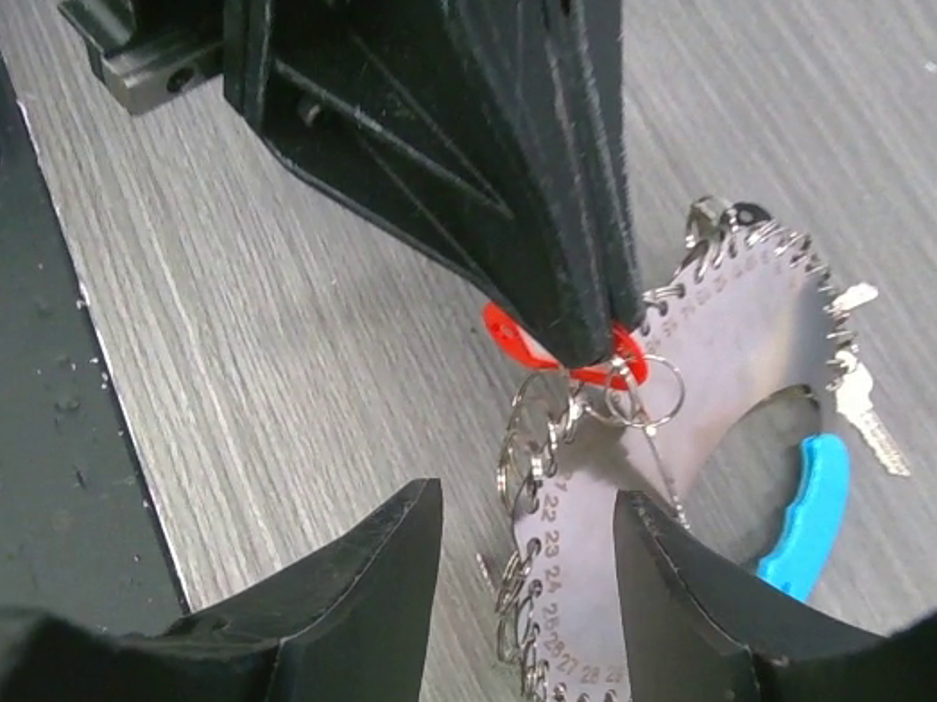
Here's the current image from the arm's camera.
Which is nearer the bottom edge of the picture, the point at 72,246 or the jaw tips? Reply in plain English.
The jaw tips are nearer the bottom of the picture than the point at 72,246.
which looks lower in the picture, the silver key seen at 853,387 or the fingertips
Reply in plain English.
The fingertips are lower in the picture.
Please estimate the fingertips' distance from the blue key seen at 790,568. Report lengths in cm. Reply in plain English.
12.4cm in a straight line.
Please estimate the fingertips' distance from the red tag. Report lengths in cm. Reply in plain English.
4.8cm in a straight line.
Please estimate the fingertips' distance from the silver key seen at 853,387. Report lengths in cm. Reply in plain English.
17.4cm in a straight line.
